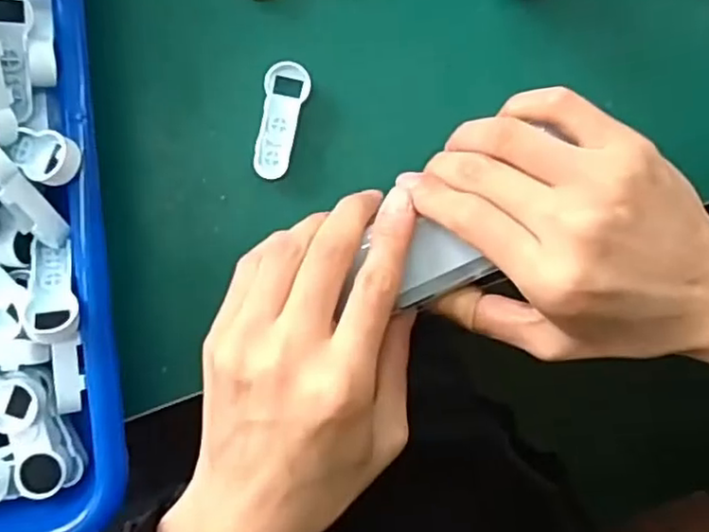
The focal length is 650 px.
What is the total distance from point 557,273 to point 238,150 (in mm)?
148

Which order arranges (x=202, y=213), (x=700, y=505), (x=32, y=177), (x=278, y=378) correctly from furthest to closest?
(x=700, y=505) > (x=202, y=213) > (x=32, y=177) > (x=278, y=378)

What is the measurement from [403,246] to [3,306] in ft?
0.523

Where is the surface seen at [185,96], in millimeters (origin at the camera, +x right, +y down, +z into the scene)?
(-73, -74, 277)

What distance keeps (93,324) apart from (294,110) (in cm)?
11.9

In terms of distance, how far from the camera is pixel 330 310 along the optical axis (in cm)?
23.4

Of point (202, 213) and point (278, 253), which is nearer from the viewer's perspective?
point (278, 253)

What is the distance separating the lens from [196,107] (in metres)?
0.279

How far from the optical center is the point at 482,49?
290mm

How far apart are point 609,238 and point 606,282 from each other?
0.049 ft

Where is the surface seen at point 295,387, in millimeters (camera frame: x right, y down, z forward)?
(-19, 39, 218)

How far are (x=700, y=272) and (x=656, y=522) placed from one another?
1.009 metres

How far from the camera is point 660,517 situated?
108.6 centimetres

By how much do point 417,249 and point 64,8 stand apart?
0.548ft

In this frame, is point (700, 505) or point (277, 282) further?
point (700, 505)

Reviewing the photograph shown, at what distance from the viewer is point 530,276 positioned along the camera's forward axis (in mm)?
219

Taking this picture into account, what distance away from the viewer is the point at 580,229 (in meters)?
0.210

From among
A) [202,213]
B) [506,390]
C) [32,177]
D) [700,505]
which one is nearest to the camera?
[32,177]

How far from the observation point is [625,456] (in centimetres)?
116.0

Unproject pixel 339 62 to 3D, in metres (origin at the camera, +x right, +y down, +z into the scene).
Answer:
(-0.007, -0.092, 0.285)

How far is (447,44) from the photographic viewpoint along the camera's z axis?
0.288 metres

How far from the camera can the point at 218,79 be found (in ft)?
0.915
